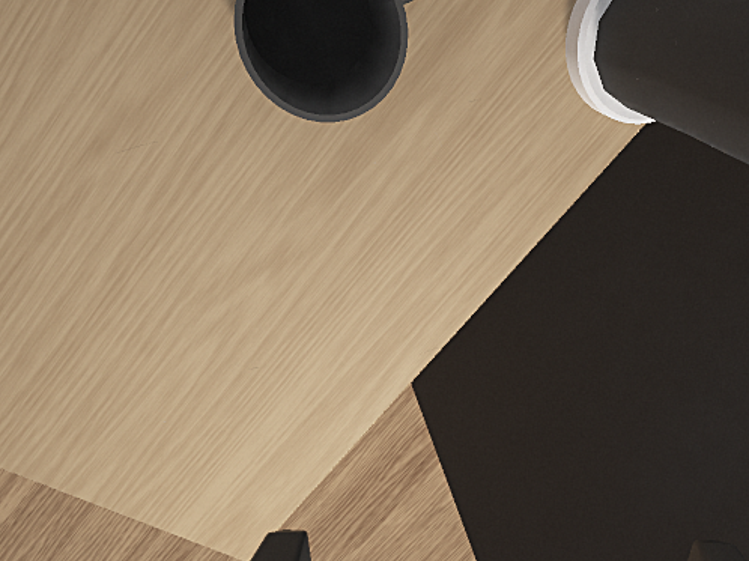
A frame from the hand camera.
The along-axis distance from the fingertips to the mug near (324, 47) works out to 28.9 centimetres.
The remaining forward travel before the fingers are even with the spot at (32, 80) is 25.5 centimetres.
Projected onto the approach axis, the distance from the fingertips to the spot at (15, 421) comes to 22.9 centimetres.
